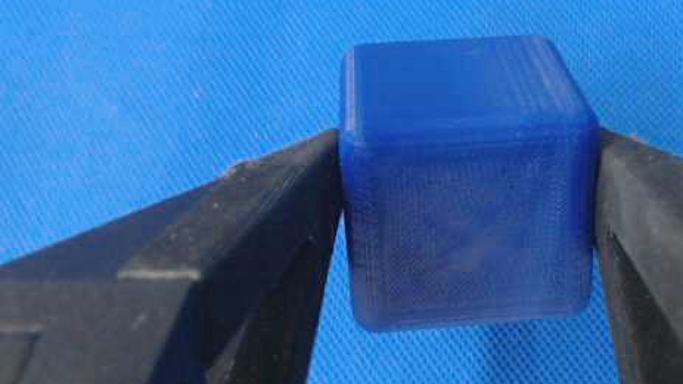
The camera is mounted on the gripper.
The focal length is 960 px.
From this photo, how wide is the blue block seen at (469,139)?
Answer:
36 mm
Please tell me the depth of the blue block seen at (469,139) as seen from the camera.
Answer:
133 mm
